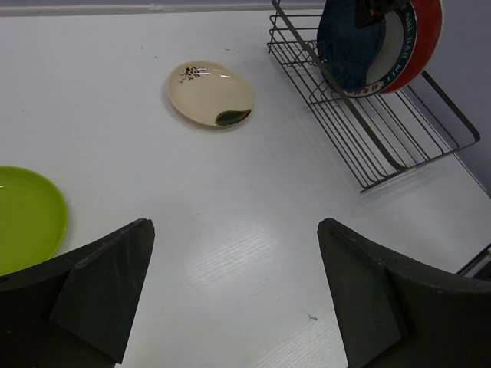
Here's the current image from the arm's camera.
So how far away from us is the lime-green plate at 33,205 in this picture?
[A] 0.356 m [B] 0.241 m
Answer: A
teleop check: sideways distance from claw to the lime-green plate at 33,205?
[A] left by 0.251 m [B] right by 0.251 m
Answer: A
